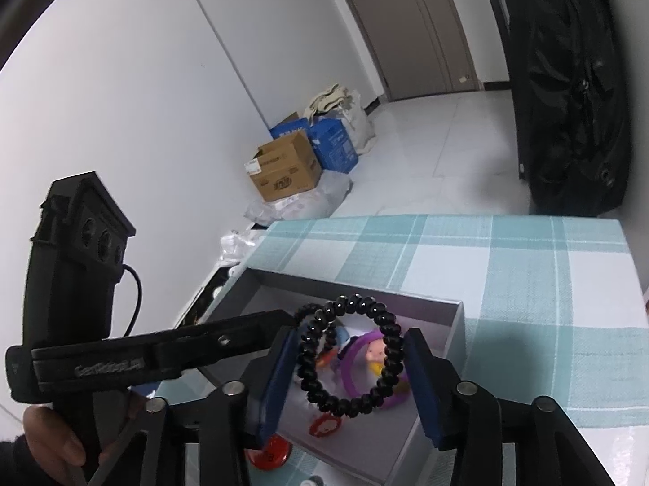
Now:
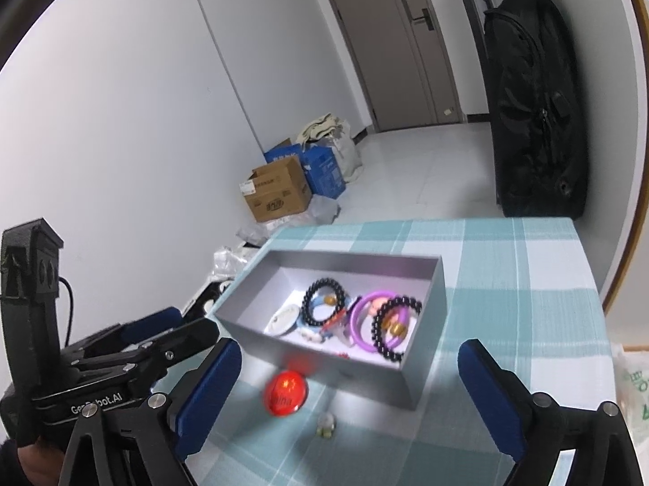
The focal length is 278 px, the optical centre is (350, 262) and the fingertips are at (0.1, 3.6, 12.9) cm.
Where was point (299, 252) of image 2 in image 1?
[279, 274]
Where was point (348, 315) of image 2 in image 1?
[339, 360]
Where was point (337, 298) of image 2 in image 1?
[326, 333]
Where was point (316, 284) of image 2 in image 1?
[303, 310]
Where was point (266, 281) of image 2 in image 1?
[246, 302]
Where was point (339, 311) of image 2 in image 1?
[329, 350]
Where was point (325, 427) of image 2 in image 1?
out of view
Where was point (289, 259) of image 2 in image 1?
[270, 278]
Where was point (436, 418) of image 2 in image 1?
out of view
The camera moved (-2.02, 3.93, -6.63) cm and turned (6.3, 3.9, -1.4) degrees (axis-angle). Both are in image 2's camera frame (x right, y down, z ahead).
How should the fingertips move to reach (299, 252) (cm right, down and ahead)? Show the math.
In image 1: (279, 274)
Lens distortion: small
Without the rotation = (279, 274) rotated by (-6.3, -3.9, 1.4) degrees = (257, 303)
Shift in y = 303 - 252 = 51 px
Pixels from centre = 303 - 262 = 41 px
Depth = (focal length * move down - pixels from centre * move ahead) / shift = (278 * 3.93 - 41 * (-6.63)) / 51 = (1092.54 - (-271.83)) / 51 = 1364.37 / 51 = 26.8 cm
Right of the camera = (x - centre x) * depth / focal length = (299 - 350) * 26.8 / 278 = -4.9 cm
Down from the camera = (y - centre y) * depth / focal length = (252 - 262) * 26.8 / 278 = -1.0 cm
From the fingertips = (right, down, depth) - fingertips = (-4.9, -1.0, 26.8) - (0.1, 3.6, 12.9) = (-5.0, -4.6, 13.9) cm
If I closed now, would that point be between the fingertips? no
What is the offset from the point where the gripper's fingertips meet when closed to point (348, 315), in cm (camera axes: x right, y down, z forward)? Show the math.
In image 1: (339, 360)
Lens distortion: small
Without the rotation = (339, 360) rotated by (-6.3, -3.9, 1.4) degrees = (316, 396)
Shift in y = 396 - 315 = 81 px
Pixels from centre = 396 - 262 = 134 px
Depth = (focal length * move down - pixels from centre * move ahead) / shift = (278 * 3.93 - 134 * (-6.63)) / 81 = (1092.54 - (-888.42)) / 81 = 1980.96 / 81 = 24.5 cm
Right of the camera: about -0.2 cm
Down from the camera: about 4.8 cm
From the fingertips = (right, down, depth) - fingertips = (-0.2, 4.8, 24.5) - (0.1, 3.6, 12.9) = (-0.3, 1.2, 11.6) cm
If I closed now, would that point be between the fingertips? no
